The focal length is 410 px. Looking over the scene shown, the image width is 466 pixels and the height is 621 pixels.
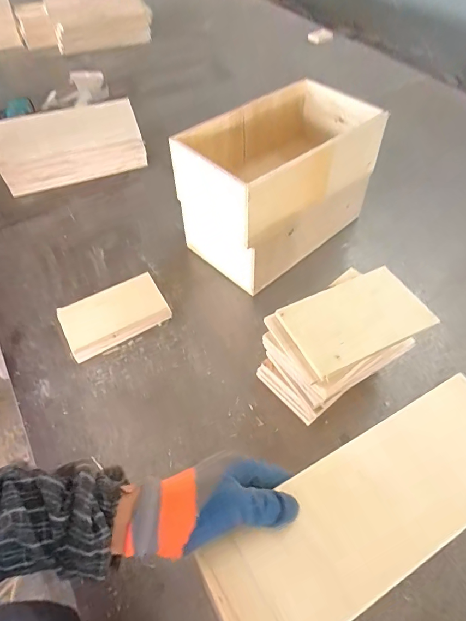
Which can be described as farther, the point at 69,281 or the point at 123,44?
the point at 123,44

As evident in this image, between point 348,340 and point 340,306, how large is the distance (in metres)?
0.052

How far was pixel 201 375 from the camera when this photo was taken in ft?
2.330

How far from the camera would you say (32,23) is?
1636 mm

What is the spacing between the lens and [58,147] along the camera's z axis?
988 millimetres

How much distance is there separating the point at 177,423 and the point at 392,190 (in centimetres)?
77.3

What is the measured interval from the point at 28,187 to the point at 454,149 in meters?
1.138

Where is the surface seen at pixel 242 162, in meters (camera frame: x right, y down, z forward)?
(0.019, -0.306, 0.858)

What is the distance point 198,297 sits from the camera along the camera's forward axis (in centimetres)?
81.9

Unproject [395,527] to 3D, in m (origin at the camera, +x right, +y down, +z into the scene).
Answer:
(0.147, 0.196, 0.375)

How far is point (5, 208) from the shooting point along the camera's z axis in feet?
3.452

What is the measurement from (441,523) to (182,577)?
33.4cm

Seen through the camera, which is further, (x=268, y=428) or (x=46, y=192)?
(x=46, y=192)

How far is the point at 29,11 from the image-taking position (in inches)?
65.84

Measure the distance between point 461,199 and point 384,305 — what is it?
64.7 centimetres

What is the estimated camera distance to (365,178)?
0.855 metres

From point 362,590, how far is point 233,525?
0.117 m

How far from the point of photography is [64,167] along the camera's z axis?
3.335ft

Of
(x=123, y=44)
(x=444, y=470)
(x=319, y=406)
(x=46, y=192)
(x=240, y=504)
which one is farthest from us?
(x=123, y=44)

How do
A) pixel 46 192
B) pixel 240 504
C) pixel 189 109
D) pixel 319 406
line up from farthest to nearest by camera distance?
pixel 189 109, pixel 46 192, pixel 319 406, pixel 240 504

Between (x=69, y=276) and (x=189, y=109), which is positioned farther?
(x=189, y=109)

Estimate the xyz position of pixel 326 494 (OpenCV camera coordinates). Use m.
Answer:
(0.089, 0.175, 0.396)

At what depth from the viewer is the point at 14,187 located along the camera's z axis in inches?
39.77
